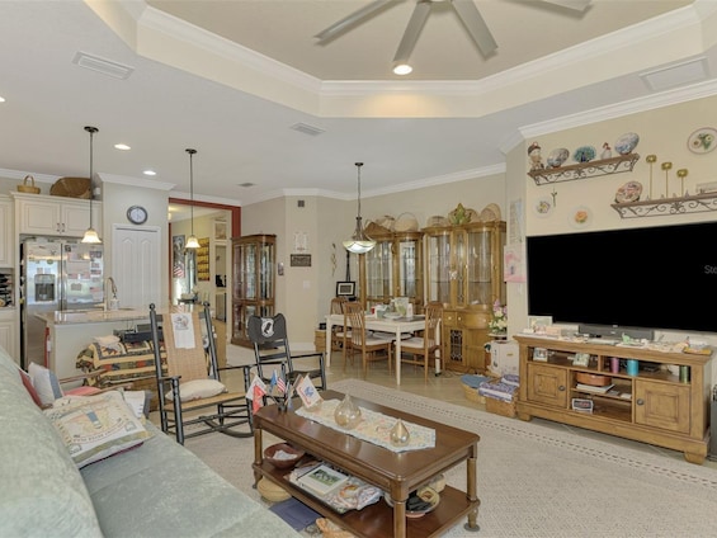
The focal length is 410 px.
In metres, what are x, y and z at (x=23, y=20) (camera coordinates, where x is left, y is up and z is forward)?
(1.87, 1.38, 2.24)

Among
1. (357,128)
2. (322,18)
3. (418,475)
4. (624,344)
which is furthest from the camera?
(357,128)

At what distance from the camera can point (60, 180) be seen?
560 centimetres

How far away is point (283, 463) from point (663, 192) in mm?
3465

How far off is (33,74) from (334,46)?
213cm

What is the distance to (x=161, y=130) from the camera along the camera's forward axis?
3.99 m

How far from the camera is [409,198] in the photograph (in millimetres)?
6701

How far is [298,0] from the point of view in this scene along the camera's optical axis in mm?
2549

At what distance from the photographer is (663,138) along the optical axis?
338cm

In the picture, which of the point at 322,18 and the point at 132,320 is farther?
the point at 132,320

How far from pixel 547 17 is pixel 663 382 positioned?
8.68ft

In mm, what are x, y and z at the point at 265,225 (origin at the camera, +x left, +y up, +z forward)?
(1641, 774, 7266)

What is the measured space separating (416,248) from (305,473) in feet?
14.6

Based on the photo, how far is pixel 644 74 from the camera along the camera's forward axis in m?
3.02

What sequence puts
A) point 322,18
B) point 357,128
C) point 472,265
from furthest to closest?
point 472,265 → point 357,128 → point 322,18

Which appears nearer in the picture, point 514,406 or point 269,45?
point 269,45

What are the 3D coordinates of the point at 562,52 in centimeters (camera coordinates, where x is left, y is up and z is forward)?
(-156, 165, 322)

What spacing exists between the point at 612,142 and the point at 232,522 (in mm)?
3937

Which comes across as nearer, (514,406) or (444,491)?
(444,491)

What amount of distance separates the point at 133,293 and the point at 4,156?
2.25 metres

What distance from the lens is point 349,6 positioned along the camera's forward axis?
2.64 metres

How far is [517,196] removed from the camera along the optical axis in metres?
4.33

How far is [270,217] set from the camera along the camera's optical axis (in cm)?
717
